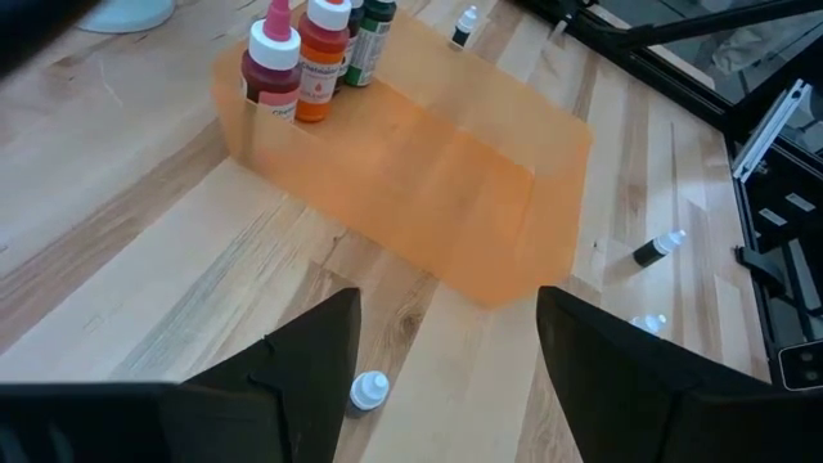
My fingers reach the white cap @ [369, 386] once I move 3.3 cm left, 8.6 cm down and 7.3 cm forward.
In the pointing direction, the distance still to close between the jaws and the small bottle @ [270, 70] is 15.9 cm.
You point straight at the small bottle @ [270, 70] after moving 9.3 cm left and 6.4 cm up.
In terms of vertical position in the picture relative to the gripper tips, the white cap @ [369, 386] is further down.
